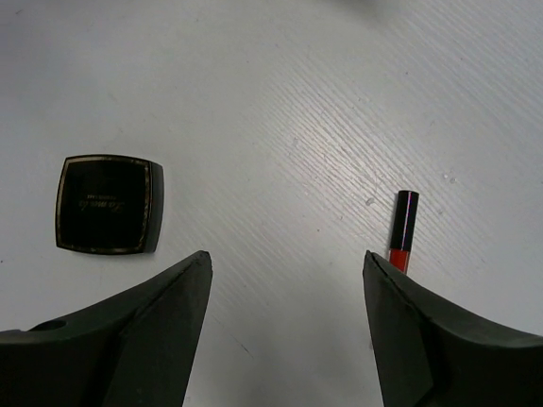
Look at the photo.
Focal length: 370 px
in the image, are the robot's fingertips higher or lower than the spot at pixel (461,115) Lower
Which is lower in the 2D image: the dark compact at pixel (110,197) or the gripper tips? The gripper tips
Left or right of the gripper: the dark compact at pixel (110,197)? Left
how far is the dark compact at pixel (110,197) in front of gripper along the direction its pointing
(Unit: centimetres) About 8.1 cm
